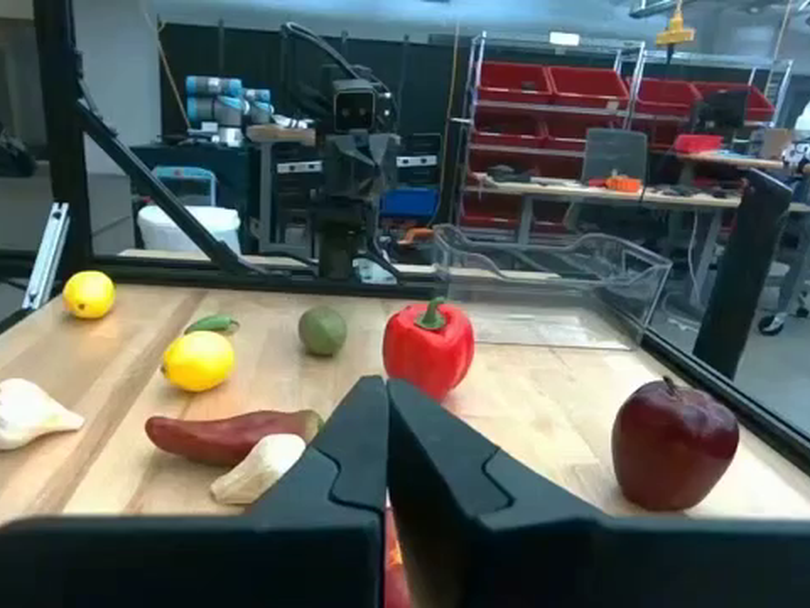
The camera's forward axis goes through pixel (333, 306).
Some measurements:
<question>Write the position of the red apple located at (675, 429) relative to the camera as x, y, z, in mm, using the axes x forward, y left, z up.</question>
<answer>(344, -213, -78)</answer>
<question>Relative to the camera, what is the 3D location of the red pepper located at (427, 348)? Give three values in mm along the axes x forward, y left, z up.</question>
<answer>(466, -76, -36)</answer>
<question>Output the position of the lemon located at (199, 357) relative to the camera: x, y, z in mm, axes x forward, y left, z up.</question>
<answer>(467, 117, -44)</answer>
